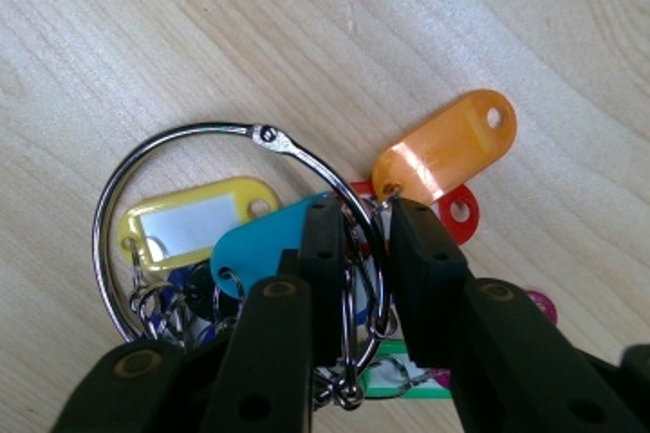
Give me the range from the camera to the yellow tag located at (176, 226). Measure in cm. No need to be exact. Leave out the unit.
11
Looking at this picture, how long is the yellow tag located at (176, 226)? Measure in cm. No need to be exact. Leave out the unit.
5
